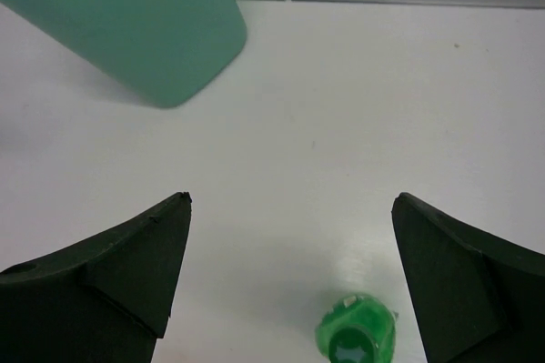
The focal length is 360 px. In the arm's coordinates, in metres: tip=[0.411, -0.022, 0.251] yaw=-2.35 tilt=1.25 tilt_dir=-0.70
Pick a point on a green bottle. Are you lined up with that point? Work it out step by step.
Green bottle: pixel (357, 333)
Going straight down, the gripper lands at: (347, 258)
Error right in the picture: about 0.017 m
Error up in the picture: about -0.060 m
Picture right, in the arm's axes = (cos(yaw), sin(yaw)) = (cos(-2.35), sin(-2.35)) = (-0.703, -0.711)
Picture up, in the arm's axes = (-sin(yaw), cos(yaw)) = (0.711, -0.703)
Move = error right * picture right + error up * picture up = 0.017 * (-0.703, -0.711) + (-0.060) * (0.711, -0.703) = (-0.055, 0.030) m
Goal = tip + move = (0.411, -0.022) + (-0.055, 0.030) = (0.356, 0.008) m
Distance to move = sqrt((-0.055)^2 + 0.030^2) = 0.063 m
Lined up (within 0.02 m)? 0.063 >= 0.02, so no
